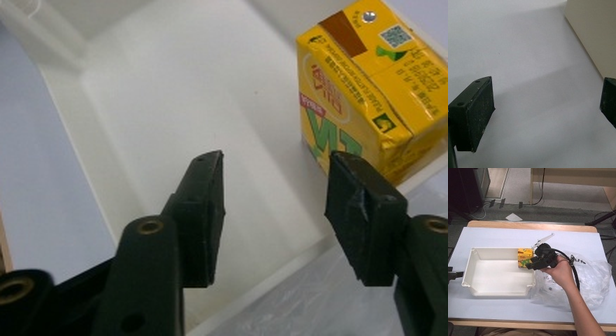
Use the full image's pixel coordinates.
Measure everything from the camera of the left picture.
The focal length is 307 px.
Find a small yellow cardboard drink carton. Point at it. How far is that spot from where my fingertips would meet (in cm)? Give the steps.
Where the fingertips would meet: pixel (282, 184), depth ~ 11.2 cm
Small yellow cardboard drink carton: pixel (375, 88), depth ~ 11.6 cm
Ahead = object depth - fingertip depth = 11.6 - 11.2 = 0.4 cm
Right of the fingertips ~ 3.6 cm
Down from the fingertips ~ -3.6 cm
Distance = sqrt(ahead**2 + right**2 + down**2) = sqrt(0.4**2 + 3.6**2 + (-3.6)**2) = 5.1 cm
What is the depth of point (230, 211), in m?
0.218
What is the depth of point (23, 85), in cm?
29.4
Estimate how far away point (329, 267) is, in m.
0.190
